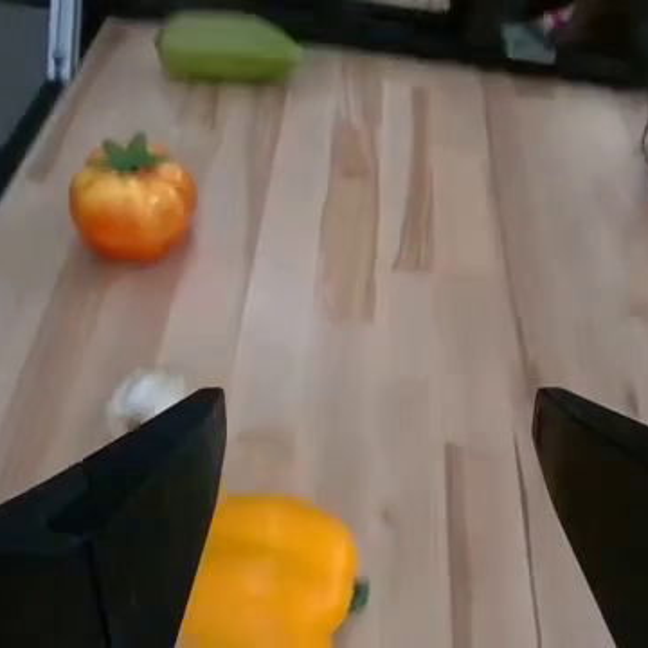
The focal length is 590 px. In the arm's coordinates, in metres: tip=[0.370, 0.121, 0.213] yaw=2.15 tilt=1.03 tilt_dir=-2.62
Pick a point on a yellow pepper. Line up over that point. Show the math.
Yellow pepper: at (279, 587)
Where the gripper would land: (335, 610)
Offset right in the image: about -0.023 m
Offset up in the image: about 0.008 m
Image right, in the arm's axes = (cos(yaw), sin(yaw)) = (cos(2.15), sin(2.15)) = (-0.547, 0.837)
Image up, in the arm's axes = (-sin(yaw), cos(yaw)) = (-0.837, -0.547)
Move = offset right * image right + offset up * image up = -0.023 * (-0.547, 0.837) + 0.008 * (-0.837, -0.547) = (0.006, -0.024) m
New position = tip + move = (0.370, 0.121) + (0.006, -0.024) = (0.376, 0.097) m
Distance to move = sqrt(0.006^2 + (-0.024)^2) = 0.025 m
Lined up to begin with (within 0.02 m)? 0.025 >= 0.02, so no
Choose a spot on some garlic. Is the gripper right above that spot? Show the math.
Garlic: at (152, 389)
Where the gripper would land: (335, 610)
Offset right in the image: about -0.094 m
Offset up in the image: about 0.105 m
Image right, in the arm's axes = (cos(yaw), sin(yaw)) = (cos(2.15), sin(2.15)) = (-0.547, 0.837)
Image up, in the arm's axes = (-sin(yaw), cos(yaw)) = (-0.837, -0.547)
Move = offset right * image right + offset up * image up = -0.094 * (-0.547, 0.837) + 0.105 * (-0.837, -0.547) = (-0.036, -0.136) m
New position = tip + move = (0.370, 0.121) + (-0.036, -0.136) = (0.334, -0.015) m
Distance to move = sqrt((-0.036)^2 + (-0.136)^2) = 0.141 m
Lined up (within 0.02 m)? 0.141 >= 0.02, so no
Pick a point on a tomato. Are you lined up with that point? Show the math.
Tomato: at (132, 188)
Where the gripper would land: (335, 610)
Offset right in the image: about -0.127 m
Offset up in the image: about 0.234 m
Image right, in the arm's axes = (cos(yaw), sin(yaw)) = (cos(2.15), sin(2.15)) = (-0.547, 0.837)
Image up, in the arm's axes = (-sin(yaw), cos(yaw)) = (-0.837, -0.547)
Move = offset right * image right + offset up * image up = -0.127 * (-0.547, 0.837) + 0.234 * (-0.837, -0.547) = (-0.126, -0.234) m
New position = tip + move = (0.370, 0.121) + (-0.126, -0.234) = (0.244, -0.113) m
Distance to move = sqrt((-0.126)^2 + (-0.234)^2) = 0.266 m
Lined up (within 0.02 m)? 0.266 >= 0.02, so no
